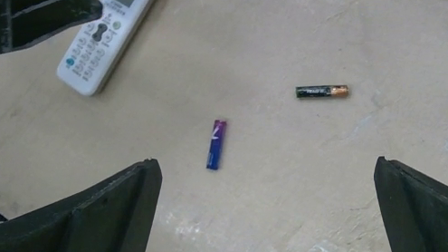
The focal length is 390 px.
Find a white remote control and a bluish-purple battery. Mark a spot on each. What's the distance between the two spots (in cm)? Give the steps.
White remote control: at (85, 68), depth ≈ 37.0 cm
Bluish-purple battery: at (218, 131), depth ≈ 34.2 cm
Offset in the image plane ≈ 14.2 cm
Depth offset = 37.0 − 34.2 = 2.8 cm
Straight-line distance = √(offset in the image plane² + depth offset²) = √(14.2² + 2.8²) = 14.5 cm
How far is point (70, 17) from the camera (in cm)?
26.1
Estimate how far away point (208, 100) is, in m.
0.36
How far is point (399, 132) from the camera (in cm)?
31.4
